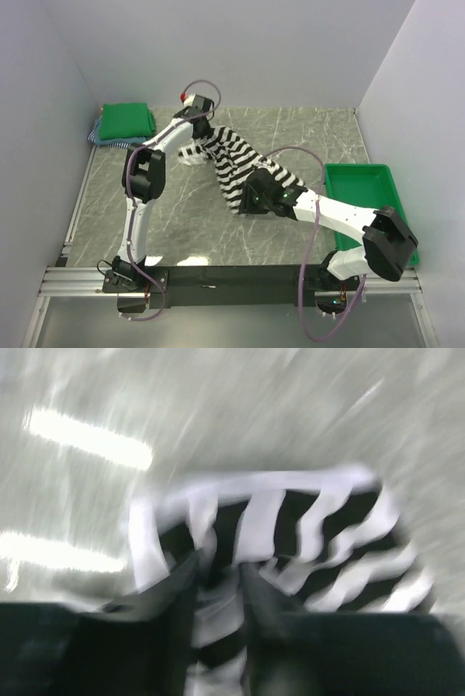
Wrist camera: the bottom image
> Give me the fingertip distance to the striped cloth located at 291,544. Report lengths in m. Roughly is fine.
Something like 0.05 m.
